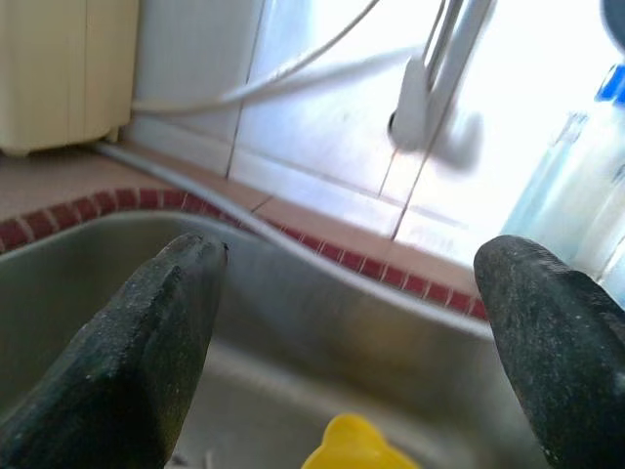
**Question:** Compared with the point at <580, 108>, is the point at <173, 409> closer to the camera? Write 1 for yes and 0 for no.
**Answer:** 1

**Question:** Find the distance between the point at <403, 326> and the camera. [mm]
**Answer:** roughly 328 millimeters

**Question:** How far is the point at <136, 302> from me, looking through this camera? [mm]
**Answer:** roughly 66 millimeters

